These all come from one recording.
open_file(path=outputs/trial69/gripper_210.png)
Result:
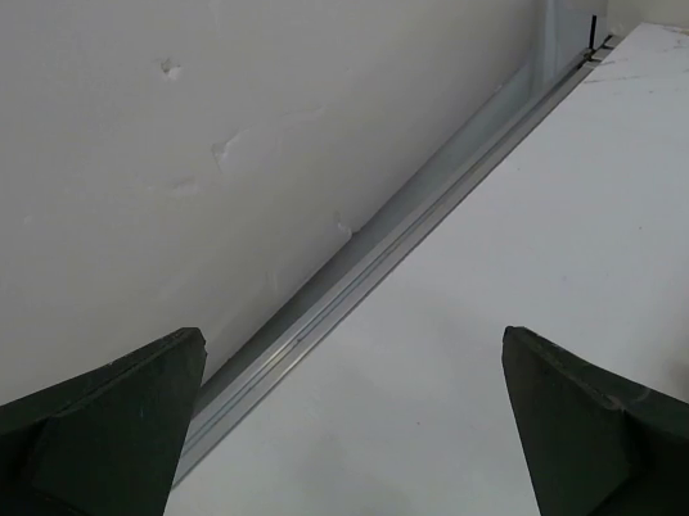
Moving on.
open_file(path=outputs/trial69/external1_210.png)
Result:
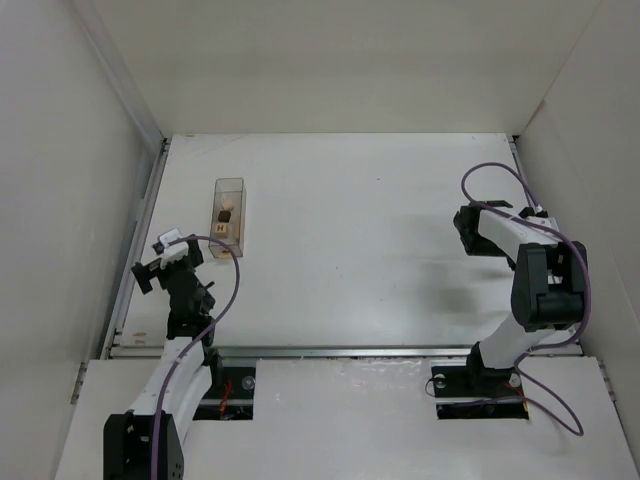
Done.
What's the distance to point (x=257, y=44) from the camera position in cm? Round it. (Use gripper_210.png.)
33cm.
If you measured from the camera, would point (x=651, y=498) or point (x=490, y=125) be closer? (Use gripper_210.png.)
Point (x=651, y=498).
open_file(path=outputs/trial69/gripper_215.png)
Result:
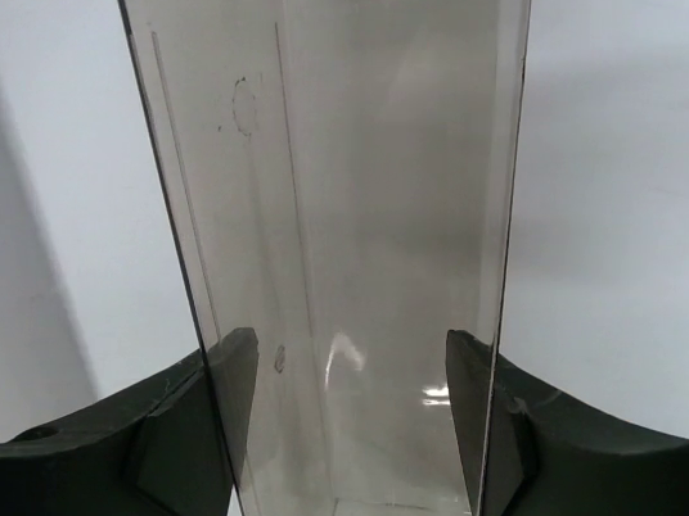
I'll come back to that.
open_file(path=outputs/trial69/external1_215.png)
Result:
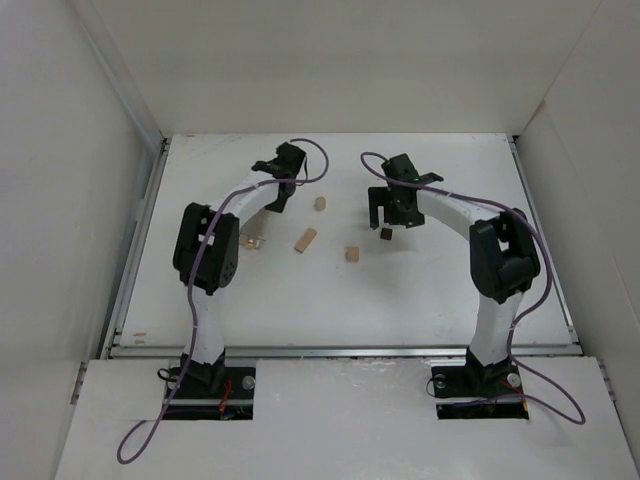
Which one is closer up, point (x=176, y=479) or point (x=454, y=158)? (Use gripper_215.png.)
Point (x=176, y=479).
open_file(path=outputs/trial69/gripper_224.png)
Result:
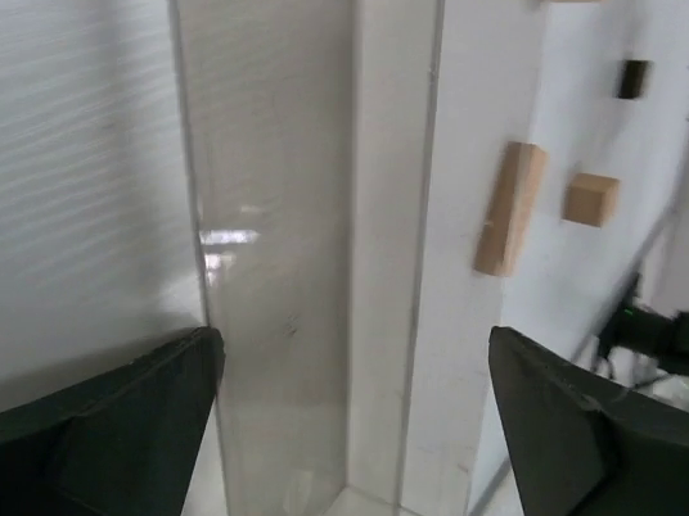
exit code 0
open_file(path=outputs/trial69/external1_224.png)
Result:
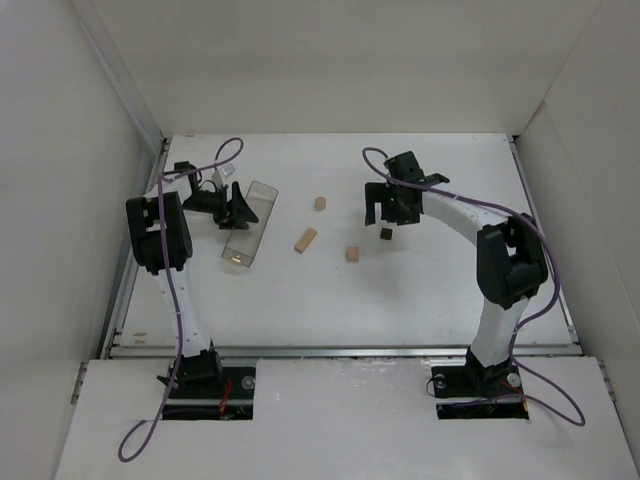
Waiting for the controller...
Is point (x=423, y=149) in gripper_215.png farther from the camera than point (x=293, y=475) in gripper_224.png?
No.
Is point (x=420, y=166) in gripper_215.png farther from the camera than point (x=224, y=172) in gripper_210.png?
No.
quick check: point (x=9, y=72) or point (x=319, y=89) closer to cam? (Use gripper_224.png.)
Point (x=9, y=72).
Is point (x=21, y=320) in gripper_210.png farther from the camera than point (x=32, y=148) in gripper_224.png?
Yes.
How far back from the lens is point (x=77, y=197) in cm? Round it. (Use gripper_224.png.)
11cm.
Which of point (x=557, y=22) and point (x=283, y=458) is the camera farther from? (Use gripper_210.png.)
Point (x=557, y=22).
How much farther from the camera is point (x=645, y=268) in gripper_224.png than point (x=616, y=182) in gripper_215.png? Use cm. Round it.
62cm.
